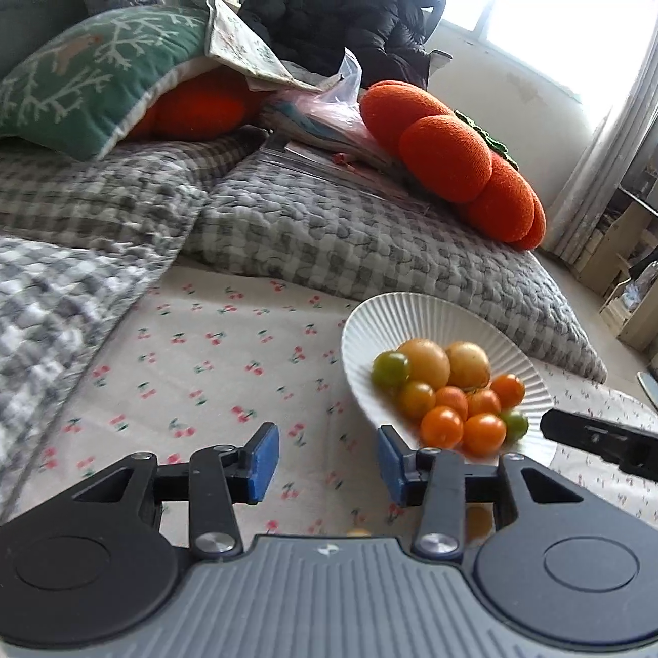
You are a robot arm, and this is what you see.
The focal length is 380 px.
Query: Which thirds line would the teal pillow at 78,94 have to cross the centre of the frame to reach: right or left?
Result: right
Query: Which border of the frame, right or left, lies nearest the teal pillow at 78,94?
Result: left
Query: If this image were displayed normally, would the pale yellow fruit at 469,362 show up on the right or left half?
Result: right
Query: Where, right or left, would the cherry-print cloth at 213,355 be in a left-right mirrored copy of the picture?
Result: right
